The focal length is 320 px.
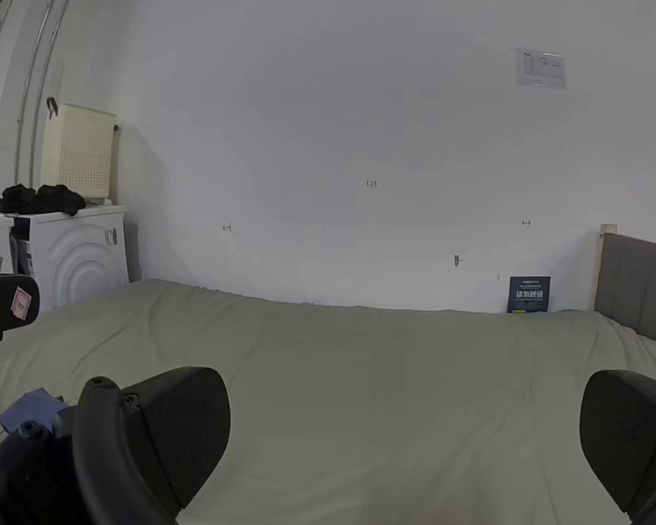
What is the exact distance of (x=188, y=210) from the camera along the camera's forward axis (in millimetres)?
1441

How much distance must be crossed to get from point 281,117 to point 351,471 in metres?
1.231

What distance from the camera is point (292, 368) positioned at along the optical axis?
2.471ft

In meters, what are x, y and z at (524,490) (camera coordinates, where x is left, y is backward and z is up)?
(-0.262, -0.331, -0.359)

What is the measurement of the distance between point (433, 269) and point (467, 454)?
0.813 metres

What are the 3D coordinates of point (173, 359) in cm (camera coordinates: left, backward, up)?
(40.8, -75.2, -25.4)

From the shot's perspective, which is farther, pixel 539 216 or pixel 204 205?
pixel 204 205

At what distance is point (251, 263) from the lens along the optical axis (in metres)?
1.383

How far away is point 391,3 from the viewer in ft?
3.240

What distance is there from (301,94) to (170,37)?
0.950 metres

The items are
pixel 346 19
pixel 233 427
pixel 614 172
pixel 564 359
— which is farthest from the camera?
pixel 346 19

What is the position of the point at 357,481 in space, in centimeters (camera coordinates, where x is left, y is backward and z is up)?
(-2.5, -41.7, -33.8)

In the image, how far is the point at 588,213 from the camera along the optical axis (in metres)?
0.931

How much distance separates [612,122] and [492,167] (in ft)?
1.952

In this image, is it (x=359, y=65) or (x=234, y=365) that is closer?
(x=234, y=365)

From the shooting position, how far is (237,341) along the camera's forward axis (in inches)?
34.99

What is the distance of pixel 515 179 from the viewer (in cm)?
100.2

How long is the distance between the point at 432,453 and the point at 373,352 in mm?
386

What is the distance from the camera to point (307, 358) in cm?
80.4

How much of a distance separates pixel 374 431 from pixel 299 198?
0.946 metres

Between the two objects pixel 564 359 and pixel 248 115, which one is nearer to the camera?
pixel 564 359

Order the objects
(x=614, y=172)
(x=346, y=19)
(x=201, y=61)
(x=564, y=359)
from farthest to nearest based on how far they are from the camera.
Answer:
(x=201, y=61)
(x=346, y=19)
(x=614, y=172)
(x=564, y=359)

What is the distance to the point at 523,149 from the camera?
0.968 metres
